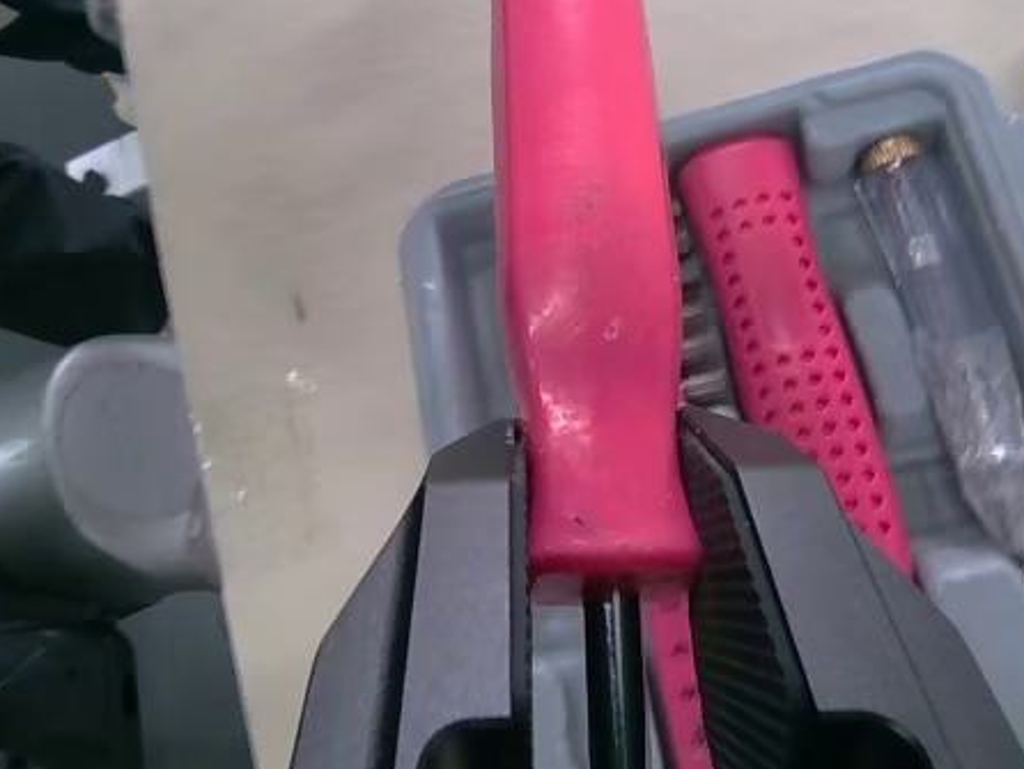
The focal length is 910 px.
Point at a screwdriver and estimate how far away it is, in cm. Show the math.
Position in the image: (584, 214)
Edge pixels: (523, 430), (676, 417)
Size in the image = √((676 − 523)² + (430 − 417)²) = 154 px
True size ≈ 1.6 cm
Depth = focal length × true size ÷ size in the image = 910 × 1.6 ÷ 154 = 9.5 cm
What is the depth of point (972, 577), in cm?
15.3
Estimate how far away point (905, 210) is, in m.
0.18
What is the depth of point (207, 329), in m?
0.22
